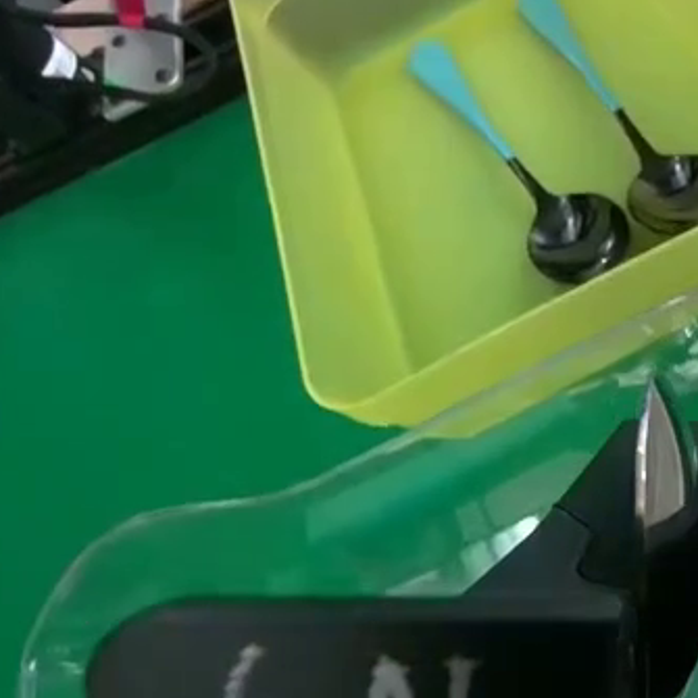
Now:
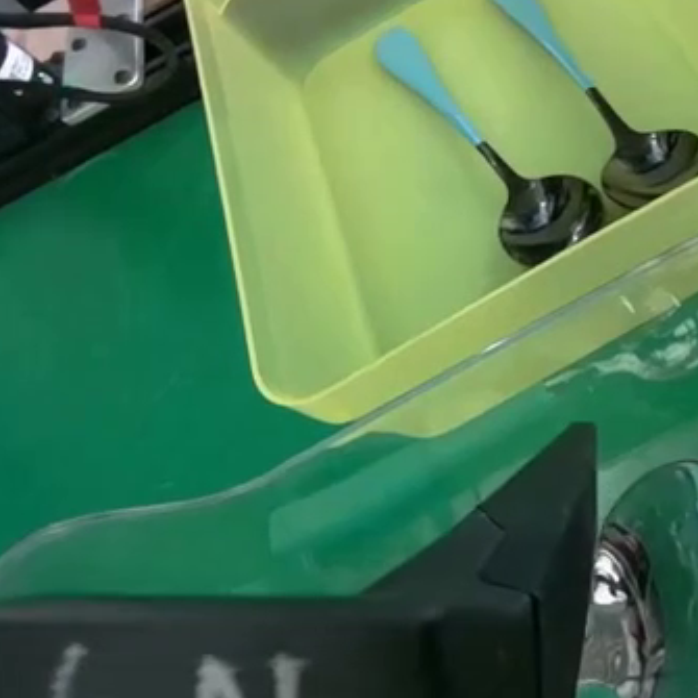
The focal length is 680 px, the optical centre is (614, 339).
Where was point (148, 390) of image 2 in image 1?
[187, 382]
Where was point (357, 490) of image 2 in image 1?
[389, 486]
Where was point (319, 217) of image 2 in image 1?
[355, 223]
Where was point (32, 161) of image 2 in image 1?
[73, 154]
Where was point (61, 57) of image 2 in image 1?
[102, 52]
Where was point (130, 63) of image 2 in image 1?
[170, 62]
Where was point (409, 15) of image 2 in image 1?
[442, 27]
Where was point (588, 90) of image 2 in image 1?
[615, 112]
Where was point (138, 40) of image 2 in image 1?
[178, 40]
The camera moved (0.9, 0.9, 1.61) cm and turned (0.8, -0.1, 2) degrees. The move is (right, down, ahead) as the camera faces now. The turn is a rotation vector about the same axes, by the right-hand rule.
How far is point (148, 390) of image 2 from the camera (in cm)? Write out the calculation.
In image 1: (187, 382)
Lens distortion: small
Without the rotation = (187, 382) rotated by (-0.8, 0.1, -2) degrees = (190, 406)
Shift in x = 190 − 148 = 42 px
Pixels from centre = 190 − 614 = -424 px
Depth = (focal length × move right − pixels from centre × move ahead) ÷ shift = (680 × 0.9 − (-424) × 1.61) ÷ 42 = (612 − (-682.64)) ÷ 42 = 1294.64 ÷ 42 = 30.8 cm
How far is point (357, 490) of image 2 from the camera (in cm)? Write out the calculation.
In image 1: (389, 486)
Lens distortion: small
Without the rotation = (389, 486) rotated by (-0.8, 0.1, -2) degrees = (395, 504)
Shift in x = 395 − 357 = 38 px
Pixels from centre = 395 − 614 = -219 px
Depth = (focal length × move right − pixels from centre × move ahead) ÷ shift = (680 × 0.9 − (-219) × 1.61) ÷ 38 = (612 − (-352.59)) ÷ 38 = 964.59 ÷ 38 = 25.4 cm
